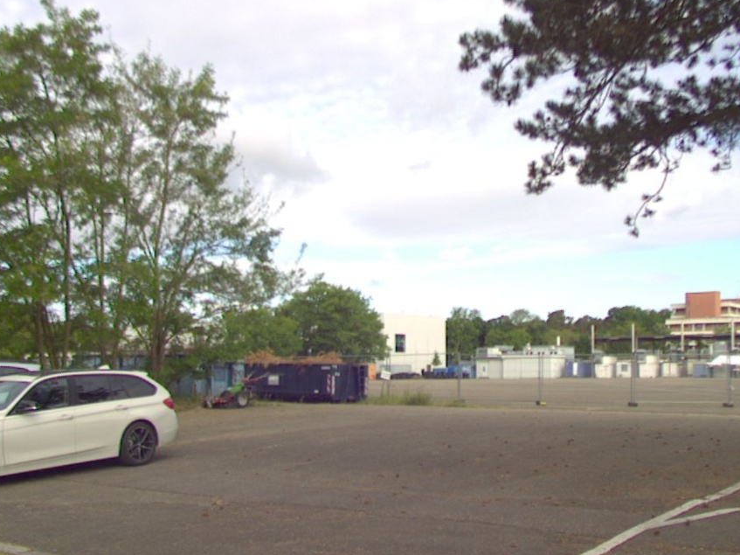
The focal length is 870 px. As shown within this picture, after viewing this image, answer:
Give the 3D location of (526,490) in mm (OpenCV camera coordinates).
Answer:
(1785, 2381, 9837)

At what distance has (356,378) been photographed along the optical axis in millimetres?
35015

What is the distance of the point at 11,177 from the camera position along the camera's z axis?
19716mm

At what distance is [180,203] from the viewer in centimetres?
2344

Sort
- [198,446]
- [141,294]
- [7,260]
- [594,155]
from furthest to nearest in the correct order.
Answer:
[141,294], [7,260], [198,446], [594,155]

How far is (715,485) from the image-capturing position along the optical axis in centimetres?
995

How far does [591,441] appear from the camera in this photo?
47.6 feet

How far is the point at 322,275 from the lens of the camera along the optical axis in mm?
25557

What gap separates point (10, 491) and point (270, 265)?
15.7m

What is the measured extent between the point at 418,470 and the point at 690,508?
4131 millimetres

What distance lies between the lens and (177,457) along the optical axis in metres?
13.9

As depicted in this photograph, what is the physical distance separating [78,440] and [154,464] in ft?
4.90

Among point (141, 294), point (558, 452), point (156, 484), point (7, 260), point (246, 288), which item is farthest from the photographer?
point (246, 288)

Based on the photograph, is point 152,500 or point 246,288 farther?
point 246,288

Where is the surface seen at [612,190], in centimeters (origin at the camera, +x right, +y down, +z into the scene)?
(322, -112, 1175)

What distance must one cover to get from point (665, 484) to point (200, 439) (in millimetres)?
9688

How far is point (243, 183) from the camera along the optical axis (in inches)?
1119

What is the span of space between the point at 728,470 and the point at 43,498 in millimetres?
8435

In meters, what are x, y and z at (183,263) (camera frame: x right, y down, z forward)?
(-5.40, -0.36, 25.23)

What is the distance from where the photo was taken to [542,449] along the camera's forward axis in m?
13.6

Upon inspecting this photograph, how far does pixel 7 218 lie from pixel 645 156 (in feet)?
53.1

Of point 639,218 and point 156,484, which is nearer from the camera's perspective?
point 156,484

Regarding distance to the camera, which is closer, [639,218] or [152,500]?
[152,500]
